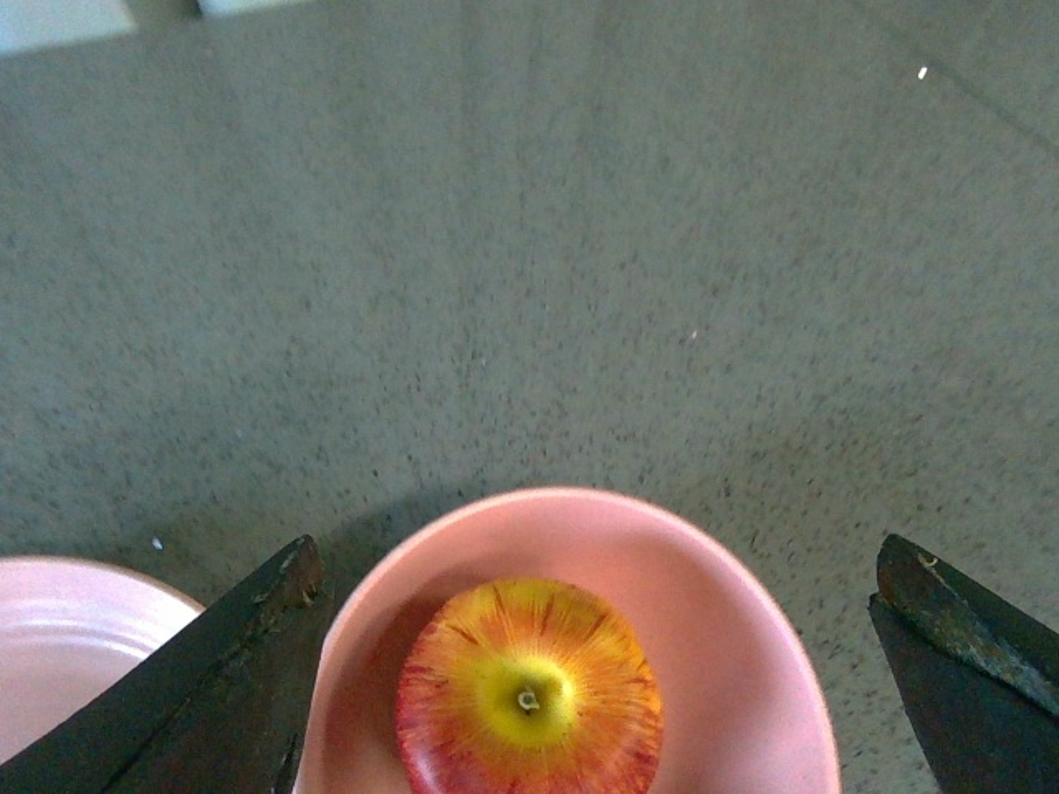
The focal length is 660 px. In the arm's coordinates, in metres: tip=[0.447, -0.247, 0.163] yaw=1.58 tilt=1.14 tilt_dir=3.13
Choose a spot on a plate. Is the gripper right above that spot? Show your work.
Plate: pixel (83, 621)
Where the gripper would land: (538, 667)
Offset right in the picture: about -0.138 m
Offset up in the picture: about 0.020 m
Picture right, in the arm's axes = (cos(yaw), sin(yaw)) = (cos(1.58), sin(1.58)) = (-0.009, 1.000)
Picture up, in the arm's axes = (-sin(yaw), cos(yaw)) = (-1.000, -0.009)
Move = offset right * picture right + offset up * picture up = -0.138 * (-0.009, 1.000) + 0.020 * (-1.000, -0.009) = (-0.019, -0.138) m
New position = tip + move = (0.447, -0.247) + (-0.019, -0.138) = (0.428, -0.385) m
Length of the move = sqrt((-0.019)^2 + (-0.138)^2) = 0.139 m
Lined up (within 0.02 m)? 0.139 >= 0.02, so no
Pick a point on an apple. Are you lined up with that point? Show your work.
Apple: pixel (527, 687)
Where the gripper would land: (538, 667)
Offset right in the picture: about -0.003 m
Offset up in the picture: about -0.005 m
Picture right, in the arm's axes = (cos(yaw), sin(yaw)) = (cos(1.58), sin(1.58)) = (-0.009, 1.000)
Picture up, in the arm's axes = (-sin(yaw), cos(yaw)) = (-1.000, -0.009)
Move = offset right * picture right + offset up * picture up = -0.003 * (-0.009, 1.000) + (-0.005) * (-1.000, -0.009) = (0.005, -0.003) m
New position = tip + move = (0.447, -0.247) + (0.005, -0.003) = (0.452, -0.250) m
Length of the move = sqrt(0.005^2 + (-0.003)^2) = 0.006 m
Lined up (within 0.02 m)? 0.006 < 0.02, so yes
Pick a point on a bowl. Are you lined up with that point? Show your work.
Bowl: pixel (748, 727)
Where the gripper would land: (538, 667)
Offset right in the picture: about 0.060 m
Offset up in the picture: about -0.009 m
Picture right, in the arm's axes = (cos(yaw), sin(yaw)) = (cos(1.58), sin(1.58)) = (-0.009, 1.000)
Picture up, in the arm's axes = (-sin(yaw), cos(yaw)) = (-1.000, -0.009)
Move = offset right * picture right + offset up * picture up = 0.060 * (-0.009, 1.000) + (-0.009) * (-1.000, -0.009) = (0.008, 0.060) m
New position = tip + move = (0.447, -0.247) + (0.008, 0.060) = (0.455, -0.187) m
Length of the move = sqrt(0.008^2 + 0.060^2) = 0.061 m
Lined up (within 0.02 m)? 0.061 >= 0.02, so no
